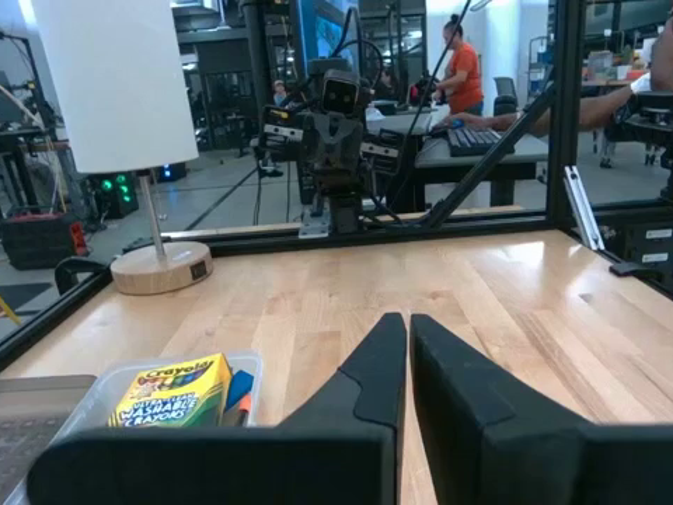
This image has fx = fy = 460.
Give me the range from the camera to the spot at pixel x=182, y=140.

63.4 cm

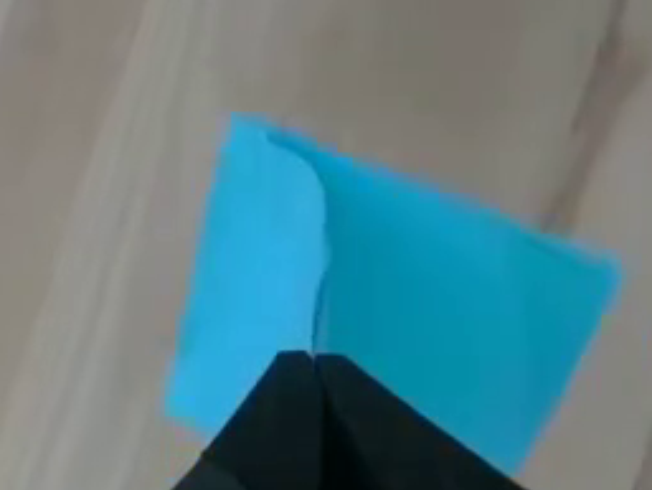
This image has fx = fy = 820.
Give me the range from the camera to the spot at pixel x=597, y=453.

24.3 cm

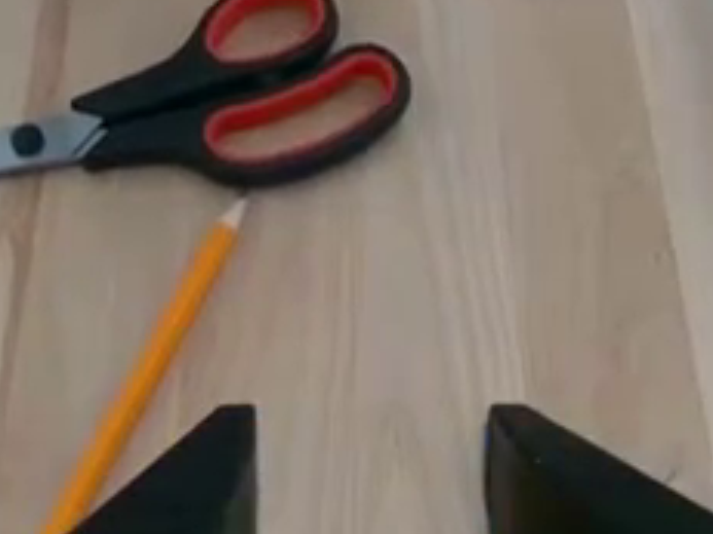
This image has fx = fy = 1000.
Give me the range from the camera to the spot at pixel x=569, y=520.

8.3 cm

